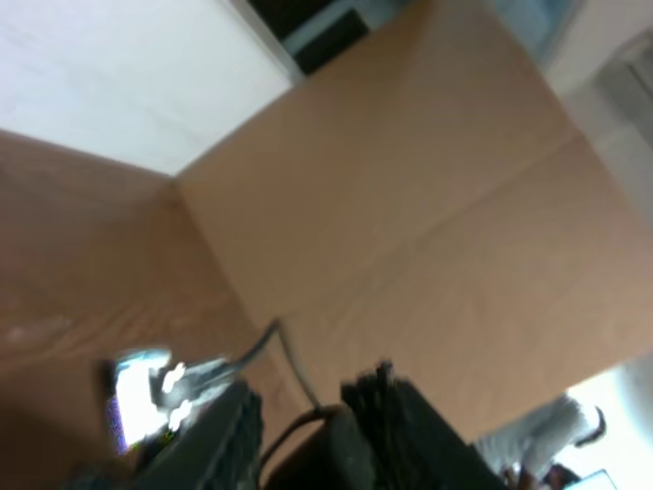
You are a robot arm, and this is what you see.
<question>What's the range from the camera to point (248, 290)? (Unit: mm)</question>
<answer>Close to 1003 millimetres.</answer>
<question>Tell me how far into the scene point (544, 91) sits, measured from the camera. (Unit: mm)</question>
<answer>Somewhere near 833 millimetres.</answer>
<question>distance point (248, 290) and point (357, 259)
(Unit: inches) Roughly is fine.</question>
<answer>Around 10 inches, point to point.</answer>
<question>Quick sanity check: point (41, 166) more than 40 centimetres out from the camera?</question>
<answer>yep</answer>
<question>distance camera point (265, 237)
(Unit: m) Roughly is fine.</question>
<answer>It's 0.99 metres away.</answer>
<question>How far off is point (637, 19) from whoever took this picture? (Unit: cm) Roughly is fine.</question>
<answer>Around 224 centimetres.</answer>
